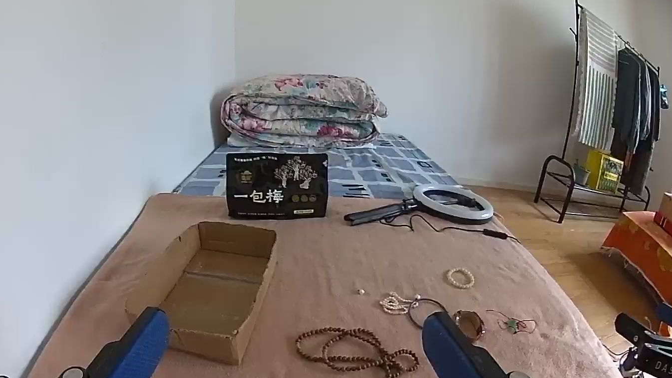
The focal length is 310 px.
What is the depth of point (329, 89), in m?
1.239
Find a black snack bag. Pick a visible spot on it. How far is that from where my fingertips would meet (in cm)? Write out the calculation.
Where the fingertips would meet: at (291, 304), depth ≈ 13.1 cm
Black snack bag: at (265, 185), depth ≈ 69.9 cm
Forward = object depth - fingertip depth = 69.9 - 13.1 = 56.8 cm
Right of the fingertips ≈ -6.1 cm
Down from the fingertips ≈ -12.4 cm
Straight-line distance = sqrt(forward^2 + right^2 + down^2) = sqrt(56.8^2 + (-6.1)^2 + (-12.4)^2) = 58.5 cm
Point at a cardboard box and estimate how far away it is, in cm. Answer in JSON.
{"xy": [210, 280], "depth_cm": 51.5}
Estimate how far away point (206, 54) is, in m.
1.124
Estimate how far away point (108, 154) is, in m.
0.577
